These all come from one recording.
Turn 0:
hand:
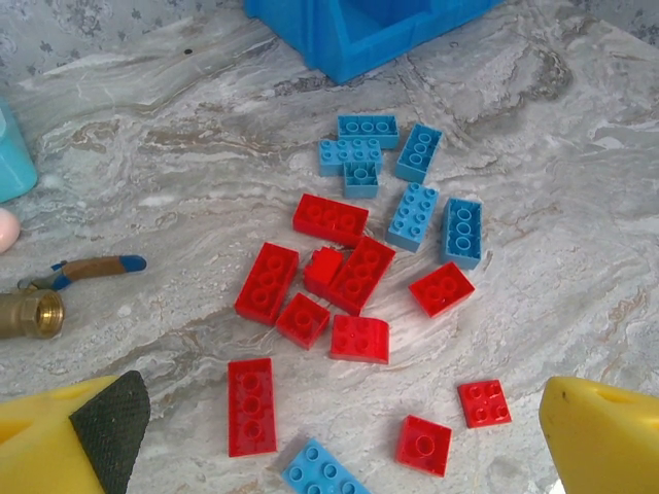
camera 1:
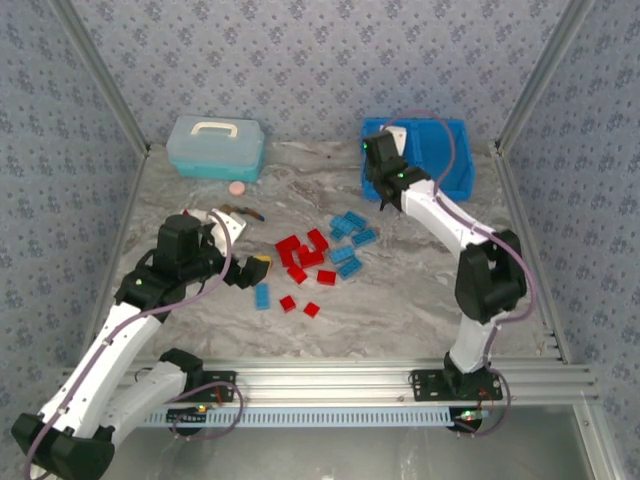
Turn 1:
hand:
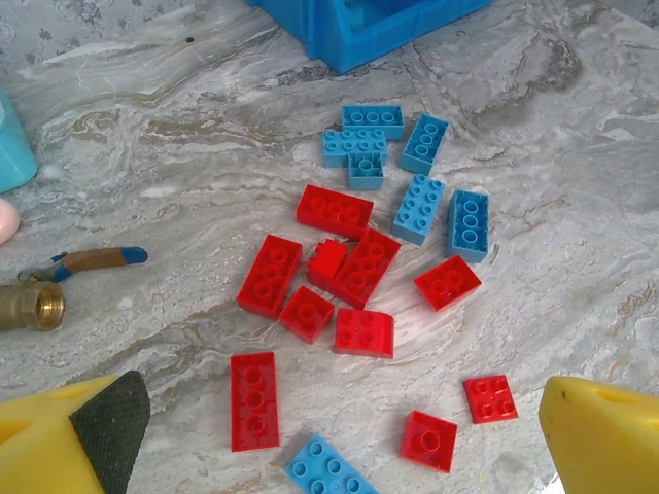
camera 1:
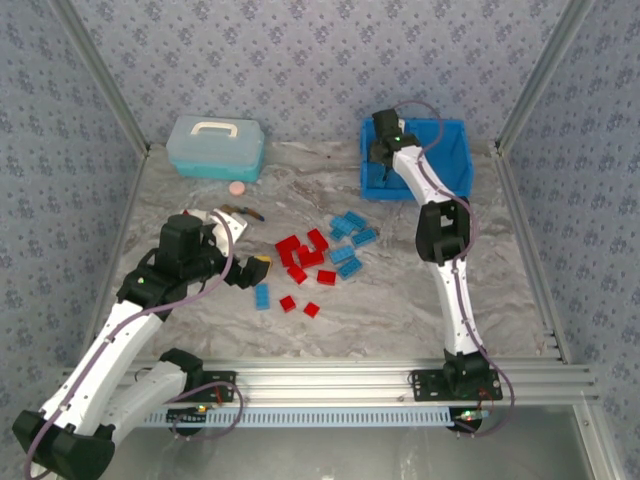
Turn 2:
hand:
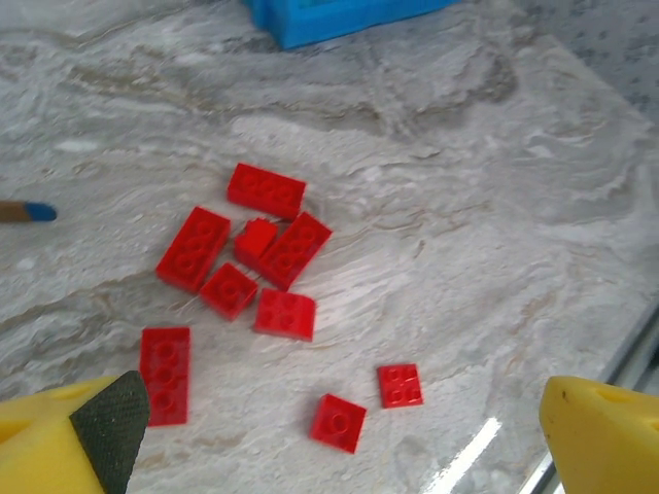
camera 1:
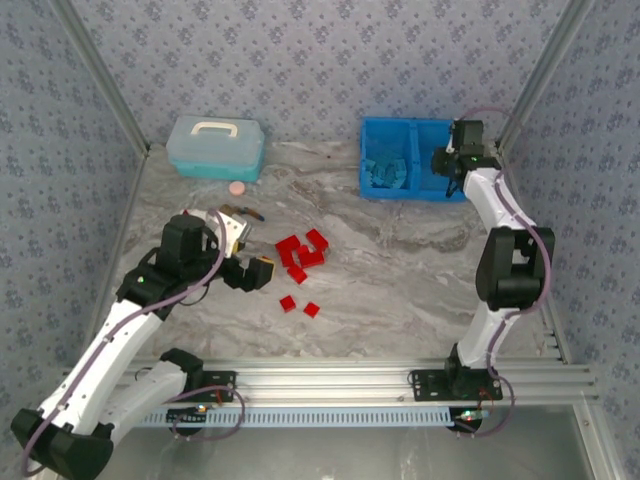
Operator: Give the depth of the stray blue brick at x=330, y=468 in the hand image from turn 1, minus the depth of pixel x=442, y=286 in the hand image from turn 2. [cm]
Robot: -11.0 cm
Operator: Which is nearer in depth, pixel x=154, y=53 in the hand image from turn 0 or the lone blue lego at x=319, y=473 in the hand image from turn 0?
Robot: the lone blue lego at x=319, y=473 in the hand image from turn 0
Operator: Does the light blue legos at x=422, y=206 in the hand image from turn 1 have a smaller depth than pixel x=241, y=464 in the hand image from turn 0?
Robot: no
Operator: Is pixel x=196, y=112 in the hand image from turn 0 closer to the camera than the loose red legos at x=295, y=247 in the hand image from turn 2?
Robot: no
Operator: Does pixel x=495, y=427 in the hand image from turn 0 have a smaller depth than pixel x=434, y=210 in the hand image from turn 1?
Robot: yes
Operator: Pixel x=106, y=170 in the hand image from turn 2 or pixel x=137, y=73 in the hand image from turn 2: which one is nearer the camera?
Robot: pixel x=106, y=170 in the hand image from turn 2
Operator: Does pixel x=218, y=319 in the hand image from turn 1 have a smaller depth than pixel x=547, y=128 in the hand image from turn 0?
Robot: yes
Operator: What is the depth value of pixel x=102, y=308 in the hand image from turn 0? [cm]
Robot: 33.6 cm
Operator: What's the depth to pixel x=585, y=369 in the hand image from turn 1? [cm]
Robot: 32.4 cm
